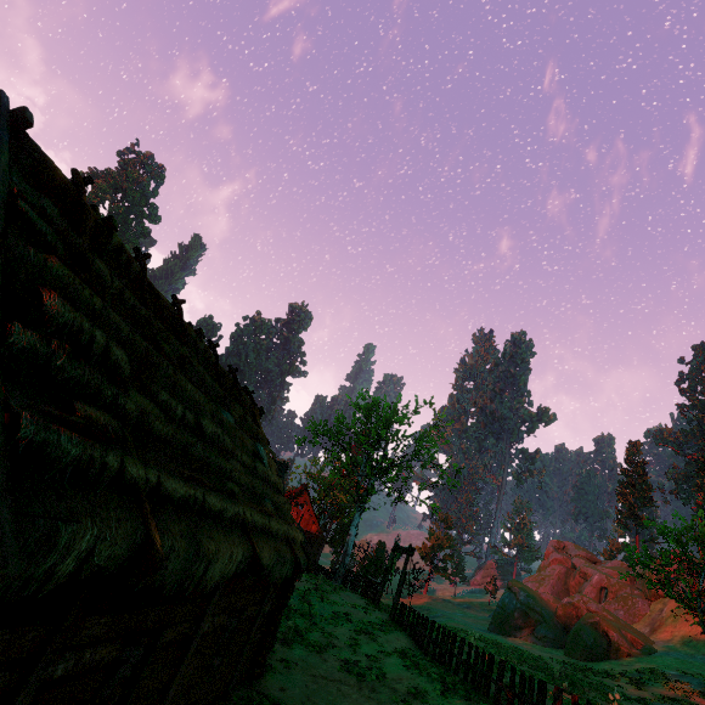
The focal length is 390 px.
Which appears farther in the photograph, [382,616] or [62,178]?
[382,616]

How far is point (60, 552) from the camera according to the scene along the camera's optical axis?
3592 millimetres

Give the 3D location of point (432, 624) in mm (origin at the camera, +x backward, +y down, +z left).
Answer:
(-17410, 12229, -3610)

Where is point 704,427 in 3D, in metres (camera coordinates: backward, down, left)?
(-60.28, 11.96, -56.10)

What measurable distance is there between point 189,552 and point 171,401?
8.70 ft

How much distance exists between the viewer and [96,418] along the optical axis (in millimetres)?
4441

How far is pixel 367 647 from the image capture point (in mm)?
16655

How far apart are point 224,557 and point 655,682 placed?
32236 mm

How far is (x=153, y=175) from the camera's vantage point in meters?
78.6

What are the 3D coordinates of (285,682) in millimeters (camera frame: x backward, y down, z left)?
(-12553, 10584, 2137)

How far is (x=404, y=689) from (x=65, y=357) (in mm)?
14817

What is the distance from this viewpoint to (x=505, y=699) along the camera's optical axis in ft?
43.1

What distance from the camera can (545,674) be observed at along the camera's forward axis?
20749 millimetres

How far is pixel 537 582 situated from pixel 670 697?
2664 cm

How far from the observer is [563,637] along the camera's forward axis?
3407 centimetres

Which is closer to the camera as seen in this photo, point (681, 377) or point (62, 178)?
point (62, 178)

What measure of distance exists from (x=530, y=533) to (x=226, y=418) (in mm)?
78578

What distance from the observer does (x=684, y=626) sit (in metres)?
33.0

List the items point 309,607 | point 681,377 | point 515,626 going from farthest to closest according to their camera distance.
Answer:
1. point 681,377
2. point 515,626
3. point 309,607

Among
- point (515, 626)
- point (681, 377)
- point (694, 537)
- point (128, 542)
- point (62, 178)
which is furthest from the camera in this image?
point (681, 377)

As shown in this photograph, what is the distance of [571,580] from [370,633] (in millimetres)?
41031

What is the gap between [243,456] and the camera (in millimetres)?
10685

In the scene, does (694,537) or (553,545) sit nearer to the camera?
(694,537)
